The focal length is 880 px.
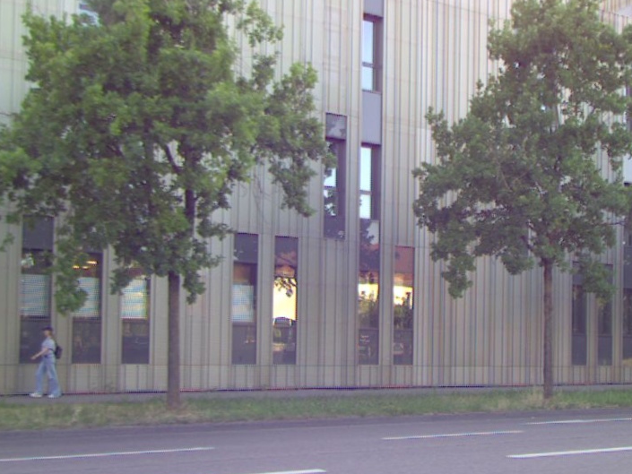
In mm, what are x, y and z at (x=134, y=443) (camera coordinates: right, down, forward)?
(-2566, 2817, 12383)

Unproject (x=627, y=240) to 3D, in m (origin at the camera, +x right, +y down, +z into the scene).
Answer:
(11.90, 0.13, 33.37)

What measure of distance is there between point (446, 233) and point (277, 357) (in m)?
7.09

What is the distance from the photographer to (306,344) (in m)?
26.4

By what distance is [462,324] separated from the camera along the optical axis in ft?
96.0

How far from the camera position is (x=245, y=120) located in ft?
51.7

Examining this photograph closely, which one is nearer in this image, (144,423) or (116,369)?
(144,423)

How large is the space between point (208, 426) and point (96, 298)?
31.2ft

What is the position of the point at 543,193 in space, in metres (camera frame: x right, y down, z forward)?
(5.41, -0.96, 20.85)

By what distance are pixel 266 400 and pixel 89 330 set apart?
25.3 feet

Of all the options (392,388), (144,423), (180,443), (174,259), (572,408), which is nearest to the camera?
(180,443)

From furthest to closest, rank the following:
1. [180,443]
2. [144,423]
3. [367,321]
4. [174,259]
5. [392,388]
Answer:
[367,321]
[392,388]
[174,259]
[144,423]
[180,443]

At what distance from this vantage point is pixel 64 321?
23.1m

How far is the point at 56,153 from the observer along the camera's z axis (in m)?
15.7

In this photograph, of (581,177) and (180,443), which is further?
(581,177)

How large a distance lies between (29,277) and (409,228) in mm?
11876

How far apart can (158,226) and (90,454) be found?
6050 mm

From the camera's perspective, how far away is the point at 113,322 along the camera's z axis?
77.7 ft

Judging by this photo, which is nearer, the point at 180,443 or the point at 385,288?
the point at 180,443

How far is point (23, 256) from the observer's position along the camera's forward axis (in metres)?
23.1

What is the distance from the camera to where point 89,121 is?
53.8 feet

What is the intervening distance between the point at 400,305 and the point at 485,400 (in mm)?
9209

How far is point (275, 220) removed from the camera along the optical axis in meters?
26.3
